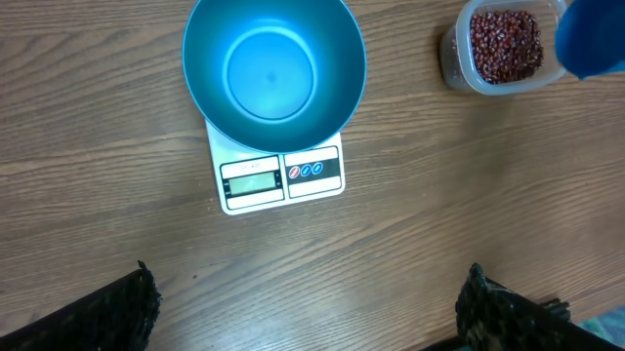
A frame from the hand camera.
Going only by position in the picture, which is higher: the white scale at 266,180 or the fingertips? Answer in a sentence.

In the picture, the white scale at 266,180 appears higher than the fingertips.

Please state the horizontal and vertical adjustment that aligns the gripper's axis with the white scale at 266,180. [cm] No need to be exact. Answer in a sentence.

Aligning the claw with the white scale at 266,180 in the tool frame takes 6 centimetres left and 10 centimetres down.

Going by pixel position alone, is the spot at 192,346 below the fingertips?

Yes.

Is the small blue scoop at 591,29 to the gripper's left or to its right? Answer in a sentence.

Relative to my fingers, the small blue scoop at 591,29 is on my right.

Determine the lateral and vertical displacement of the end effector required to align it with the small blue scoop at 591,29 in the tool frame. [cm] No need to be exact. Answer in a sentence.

To line the gripper up with the small blue scoop at 591,29 in its own frame, it should move 27 centimetres right and 7 centimetres up.

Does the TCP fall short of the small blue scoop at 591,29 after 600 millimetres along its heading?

No.

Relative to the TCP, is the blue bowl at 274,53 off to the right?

No.

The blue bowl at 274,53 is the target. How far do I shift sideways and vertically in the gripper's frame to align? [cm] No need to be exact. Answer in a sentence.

Aligning the claw with the blue bowl at 274,53 in the gripper's frame takes 4 centimetres left and 4 centimetres up.

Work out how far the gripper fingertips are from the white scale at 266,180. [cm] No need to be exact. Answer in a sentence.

Measured at the fingertips, my distance to the white scale at 266,180 is 28 centimetres.

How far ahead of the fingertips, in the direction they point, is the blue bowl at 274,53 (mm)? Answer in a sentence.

Only counting the approach direction, the blue bowl at 274,53 is forward of the fingertip plane by 299 millimetres.

